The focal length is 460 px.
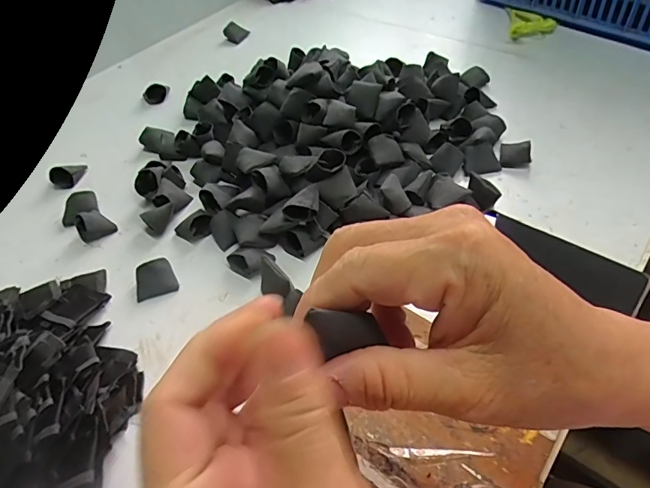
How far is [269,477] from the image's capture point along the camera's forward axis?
0.413 ft

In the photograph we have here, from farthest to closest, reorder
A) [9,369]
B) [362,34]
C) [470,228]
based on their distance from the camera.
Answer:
[362,34] > [9,369] > [470,228]

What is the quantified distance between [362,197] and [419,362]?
341 millimetres

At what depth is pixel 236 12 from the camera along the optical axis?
903 mm

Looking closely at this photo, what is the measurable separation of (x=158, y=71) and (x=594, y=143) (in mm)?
691

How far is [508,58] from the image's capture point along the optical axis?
2.301ft

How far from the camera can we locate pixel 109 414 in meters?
0.37

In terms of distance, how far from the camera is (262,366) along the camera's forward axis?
0.12 meters

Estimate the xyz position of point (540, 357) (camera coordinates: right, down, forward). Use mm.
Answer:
(64, 34, 135)

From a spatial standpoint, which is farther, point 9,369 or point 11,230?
point 11,230

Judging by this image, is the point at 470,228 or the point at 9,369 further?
the point at 9,369

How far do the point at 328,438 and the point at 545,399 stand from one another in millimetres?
68

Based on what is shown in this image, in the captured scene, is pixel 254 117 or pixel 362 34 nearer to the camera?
pixel 254 117

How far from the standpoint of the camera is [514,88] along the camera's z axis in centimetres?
63.6

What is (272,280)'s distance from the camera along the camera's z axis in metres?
0.44

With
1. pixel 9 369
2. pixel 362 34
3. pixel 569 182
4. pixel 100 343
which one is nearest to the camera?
pixel 9 369

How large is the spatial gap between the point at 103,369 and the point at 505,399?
0.38 meters

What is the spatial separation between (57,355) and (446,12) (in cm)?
79.1

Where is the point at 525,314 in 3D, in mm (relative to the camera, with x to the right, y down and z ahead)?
(58, 21, 133)

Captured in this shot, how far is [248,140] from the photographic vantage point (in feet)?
1.93

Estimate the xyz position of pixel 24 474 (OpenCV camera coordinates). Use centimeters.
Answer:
(-21.0, 16.1, 31.9)

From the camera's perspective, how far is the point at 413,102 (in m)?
0.56

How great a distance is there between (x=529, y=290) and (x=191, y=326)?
0.37 meters
